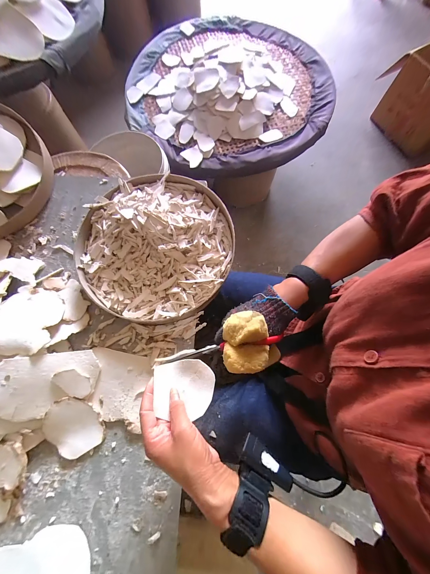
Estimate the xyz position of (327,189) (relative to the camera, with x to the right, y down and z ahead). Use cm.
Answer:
(58.7, -51.3, 111.0)

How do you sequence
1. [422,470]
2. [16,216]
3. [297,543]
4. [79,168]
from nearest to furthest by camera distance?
[422,470] → [297,543] → [16,216] → [79,168]

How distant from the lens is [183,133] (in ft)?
2.652

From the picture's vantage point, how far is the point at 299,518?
0.773ft

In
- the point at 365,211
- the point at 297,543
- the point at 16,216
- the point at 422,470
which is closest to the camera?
the point at 422,470

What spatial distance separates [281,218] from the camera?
1.024 meters

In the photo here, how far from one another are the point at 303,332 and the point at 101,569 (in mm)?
465

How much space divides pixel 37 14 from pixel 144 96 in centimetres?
33.5

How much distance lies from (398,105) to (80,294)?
153.2 cm

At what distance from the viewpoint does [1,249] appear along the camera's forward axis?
0.453 meters

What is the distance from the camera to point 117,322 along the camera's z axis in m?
0.409

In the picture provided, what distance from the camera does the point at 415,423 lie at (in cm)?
15.8

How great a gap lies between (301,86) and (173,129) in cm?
52.6

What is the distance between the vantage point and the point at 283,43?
2.634 ft

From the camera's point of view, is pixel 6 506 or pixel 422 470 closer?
pixel 422 470

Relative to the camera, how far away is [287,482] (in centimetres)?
25.2

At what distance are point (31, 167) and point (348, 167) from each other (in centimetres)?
134.0

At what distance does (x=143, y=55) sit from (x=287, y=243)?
3.410 ft

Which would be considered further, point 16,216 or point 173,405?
point 16,216

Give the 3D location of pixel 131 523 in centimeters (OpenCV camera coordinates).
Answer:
(-12.8, 36.0, 32.3)

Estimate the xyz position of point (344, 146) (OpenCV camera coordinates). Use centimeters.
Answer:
(72.6, -78.9, 119.1)

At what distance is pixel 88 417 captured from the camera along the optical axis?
1.171 ft
